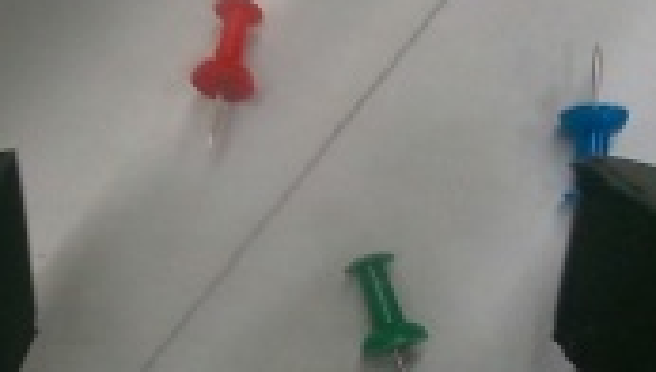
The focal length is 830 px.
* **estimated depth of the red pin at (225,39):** 119 millimetres
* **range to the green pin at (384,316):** 113 millimetres
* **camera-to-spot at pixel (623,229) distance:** 93 millimetres
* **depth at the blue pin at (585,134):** 121 millimetres
